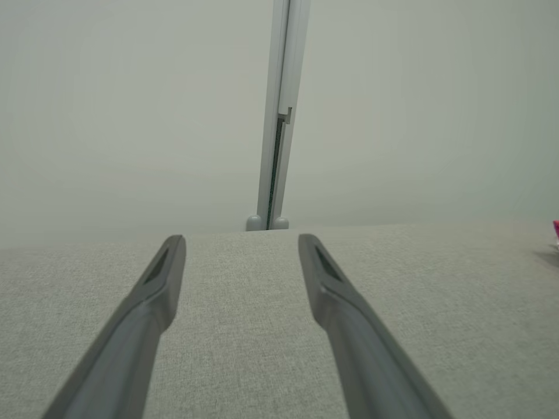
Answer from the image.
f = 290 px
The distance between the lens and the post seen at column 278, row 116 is 65.0 centimeters.
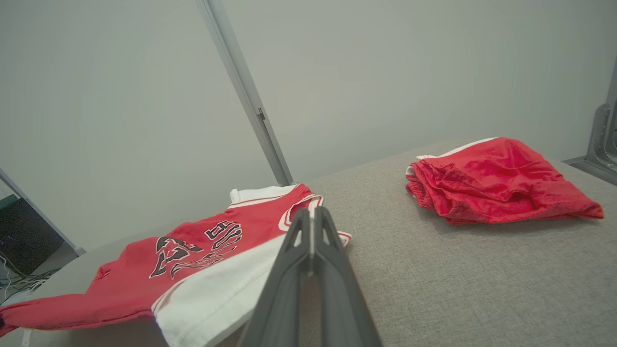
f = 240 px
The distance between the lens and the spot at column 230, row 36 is 63.6 centimeters.
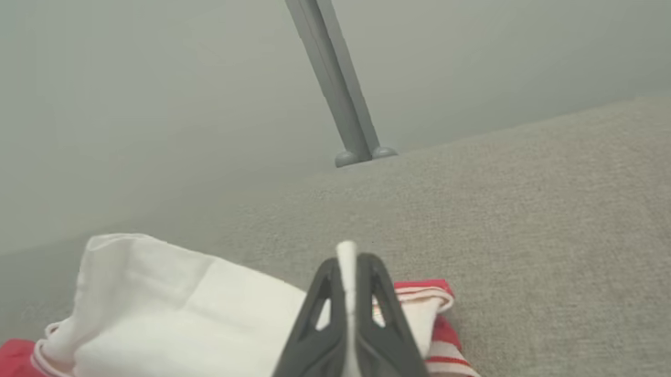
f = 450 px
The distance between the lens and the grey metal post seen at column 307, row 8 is 63.0 centimeters.
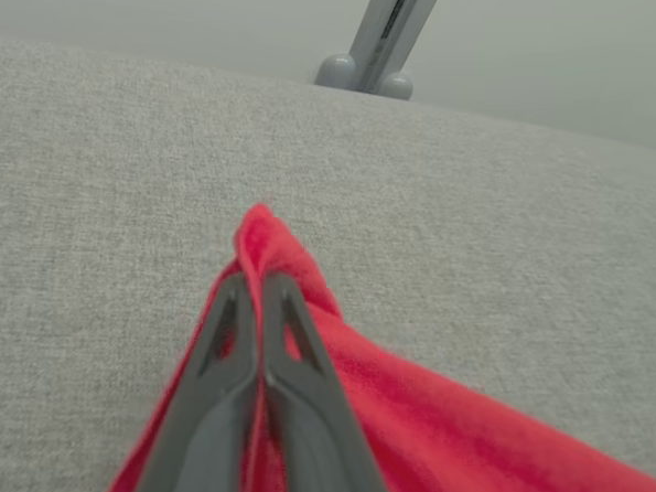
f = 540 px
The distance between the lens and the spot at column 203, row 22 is 54.9 centimeters.
